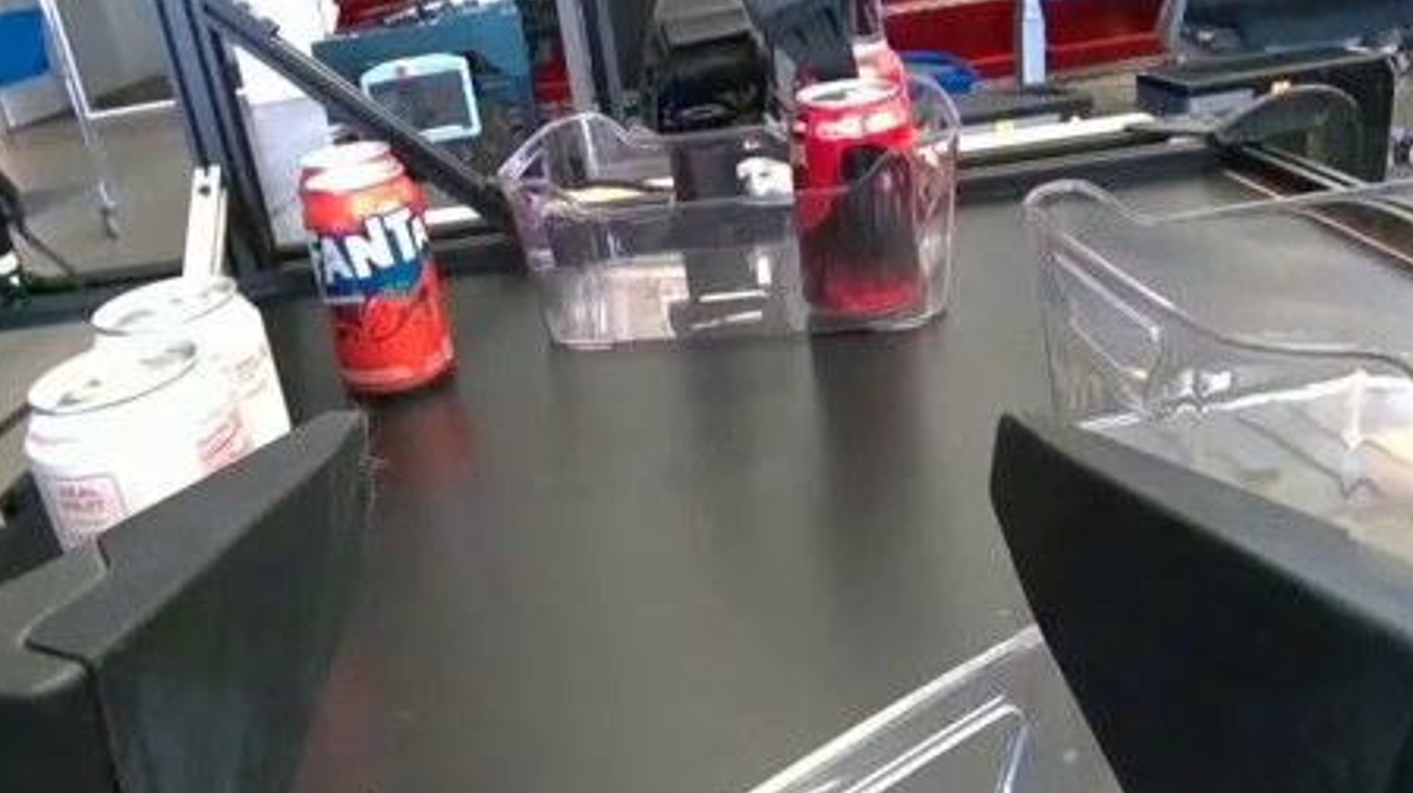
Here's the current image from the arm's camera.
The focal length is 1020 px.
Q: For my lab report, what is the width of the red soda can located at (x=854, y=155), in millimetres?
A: 61
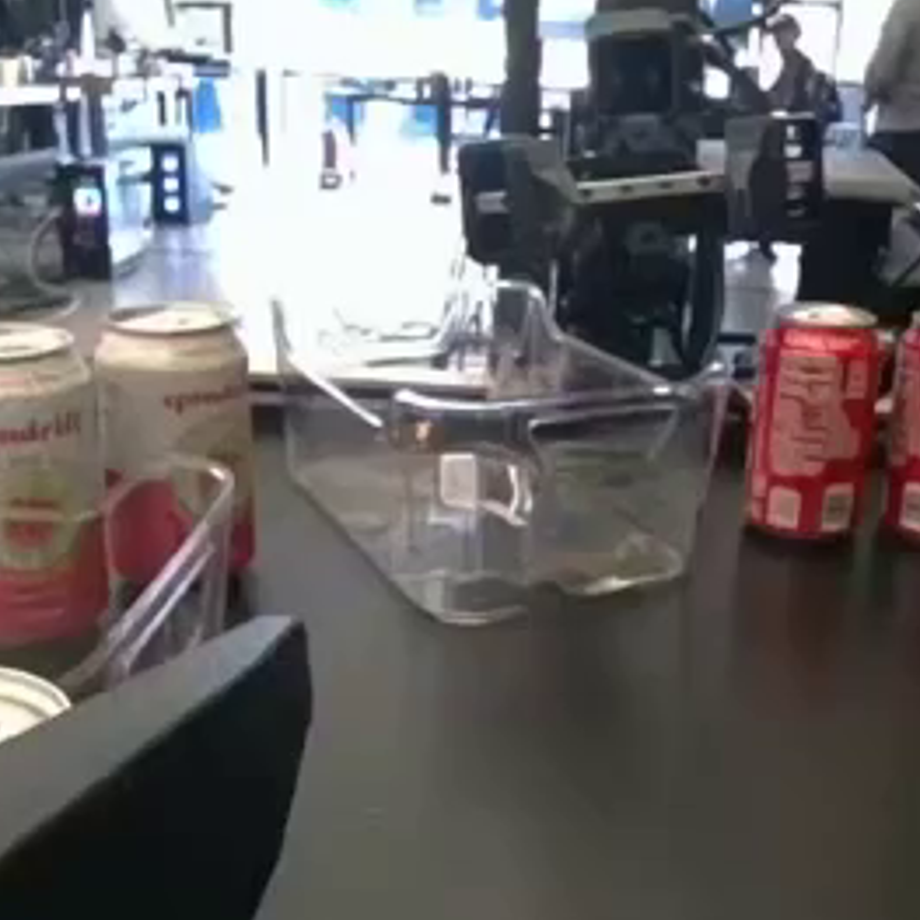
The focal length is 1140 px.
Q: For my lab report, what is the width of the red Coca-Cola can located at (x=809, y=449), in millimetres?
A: 60
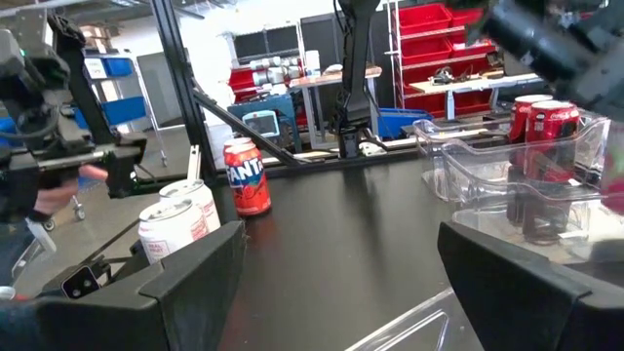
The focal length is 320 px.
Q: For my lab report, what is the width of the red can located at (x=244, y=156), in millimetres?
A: 61
